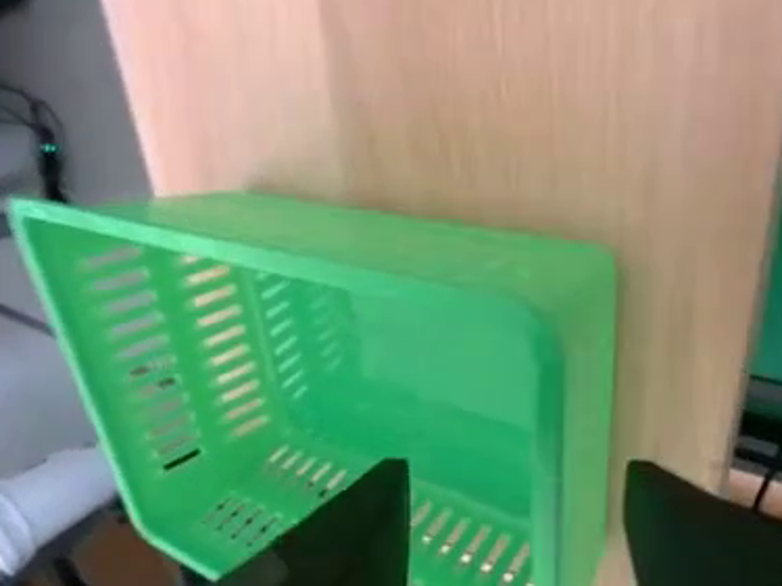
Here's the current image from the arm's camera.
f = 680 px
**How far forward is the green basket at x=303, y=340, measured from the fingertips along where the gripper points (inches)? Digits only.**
5.3

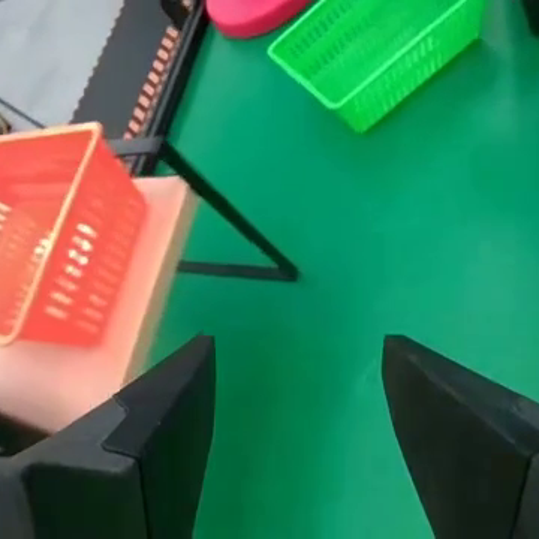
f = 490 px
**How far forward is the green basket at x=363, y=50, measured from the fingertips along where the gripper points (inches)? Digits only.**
15.8

